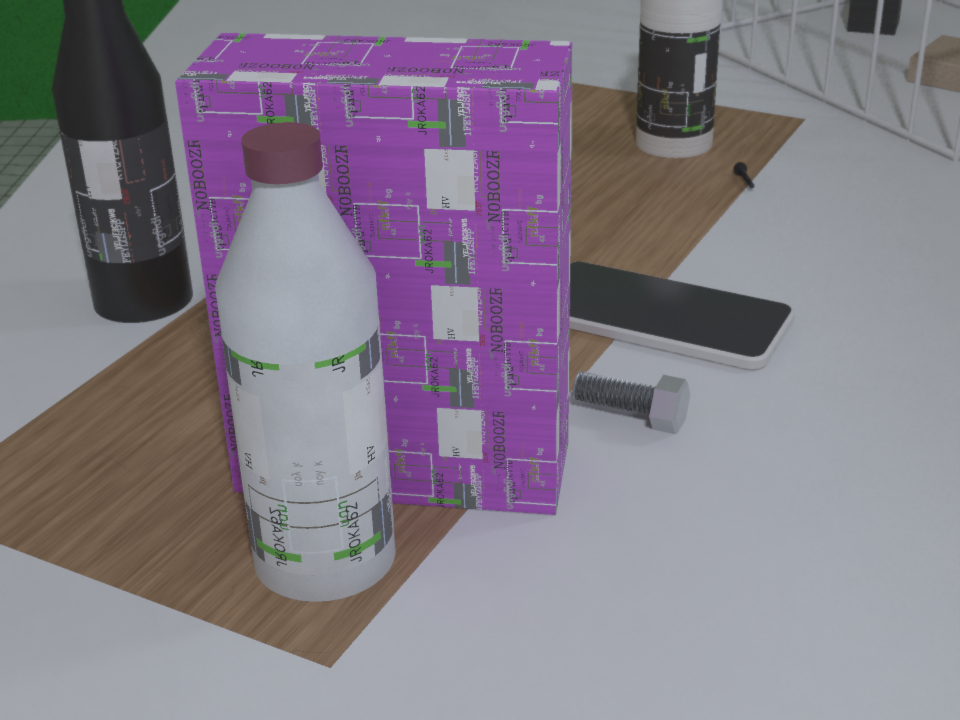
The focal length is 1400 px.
How far off is the bolt located at <742, 171> from the phone located at <676, 316>? Answer in millimeters. -> 218 millimeters
The phone located at <676, 316> vs the bottle located at <305, 378>: is the first one farther from the camera? -> yep
Given point <350, 287> and the bolt located at <742, 171>, return the one farther from the camera. -> the bolt located at <742, 171>
